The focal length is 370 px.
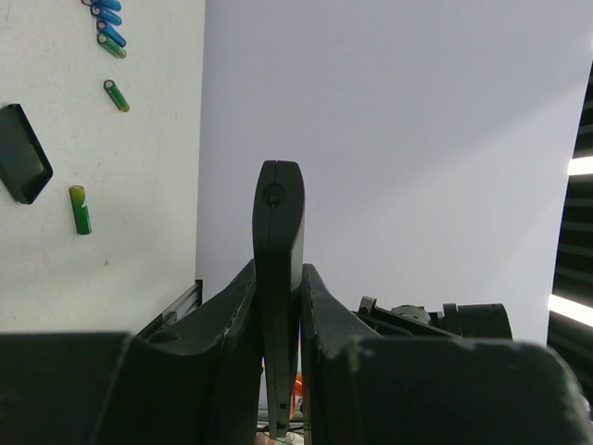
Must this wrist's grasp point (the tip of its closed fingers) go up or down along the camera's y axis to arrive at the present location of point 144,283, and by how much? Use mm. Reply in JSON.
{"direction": "down", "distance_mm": 60}

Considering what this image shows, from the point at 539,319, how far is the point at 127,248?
37.54 inches

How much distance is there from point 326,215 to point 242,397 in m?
0.766

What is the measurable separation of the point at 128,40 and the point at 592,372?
3.172 m

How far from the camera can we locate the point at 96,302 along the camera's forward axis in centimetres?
36.1

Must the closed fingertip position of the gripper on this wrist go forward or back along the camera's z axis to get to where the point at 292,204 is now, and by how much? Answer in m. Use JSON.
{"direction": "back", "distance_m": 0.056}

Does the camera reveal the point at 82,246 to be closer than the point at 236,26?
Yes

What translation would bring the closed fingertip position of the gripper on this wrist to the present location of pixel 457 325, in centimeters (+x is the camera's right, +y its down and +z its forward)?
(14.9, 7.0, 17.0)

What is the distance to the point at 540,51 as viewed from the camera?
84.4 centimetres

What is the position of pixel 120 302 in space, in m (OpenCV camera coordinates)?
(-0.201, 0.088, 0.419)

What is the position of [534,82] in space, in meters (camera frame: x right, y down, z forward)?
(0.565, -0.339, 0.849)

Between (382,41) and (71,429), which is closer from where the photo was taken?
(71,429)

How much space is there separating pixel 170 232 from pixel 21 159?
1.232ft

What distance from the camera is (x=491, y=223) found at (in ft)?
2.844

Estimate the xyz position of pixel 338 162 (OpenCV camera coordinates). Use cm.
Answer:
(10.1, -14.6, 83.6)

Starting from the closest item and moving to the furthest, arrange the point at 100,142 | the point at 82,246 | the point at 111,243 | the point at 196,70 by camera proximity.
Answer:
1. the point at 82,246
2. the point at 100,142
3. the point at 111,243
4. the point at 196,70

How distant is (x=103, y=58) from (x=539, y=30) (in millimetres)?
950

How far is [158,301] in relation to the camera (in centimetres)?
56.1

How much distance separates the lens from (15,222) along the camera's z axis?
24.3cm

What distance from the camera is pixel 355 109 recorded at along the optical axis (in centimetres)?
83.1

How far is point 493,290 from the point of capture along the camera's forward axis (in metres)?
0.880

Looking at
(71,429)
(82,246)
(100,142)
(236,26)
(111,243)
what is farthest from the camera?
(236,26)

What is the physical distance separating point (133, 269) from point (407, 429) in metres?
0.478

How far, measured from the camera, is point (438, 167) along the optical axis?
84.9 cm

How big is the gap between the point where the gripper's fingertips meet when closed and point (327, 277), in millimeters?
717

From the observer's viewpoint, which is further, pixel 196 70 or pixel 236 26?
pixel 236 26

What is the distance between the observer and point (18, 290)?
249 mm
